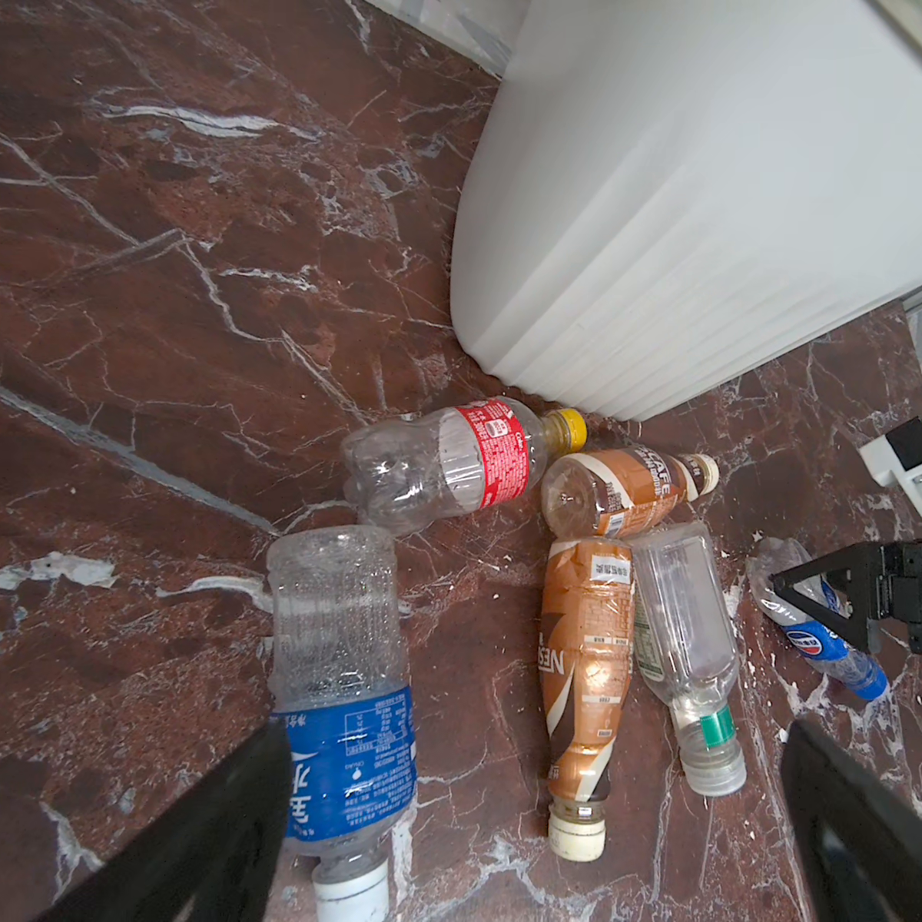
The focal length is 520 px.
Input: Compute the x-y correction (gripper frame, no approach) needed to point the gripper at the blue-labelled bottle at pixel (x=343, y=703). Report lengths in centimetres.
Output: Left 8.3 centimetres, down 10.3 centimetres
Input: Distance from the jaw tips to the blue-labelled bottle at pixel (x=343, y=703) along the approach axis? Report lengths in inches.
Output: 3.8 inches
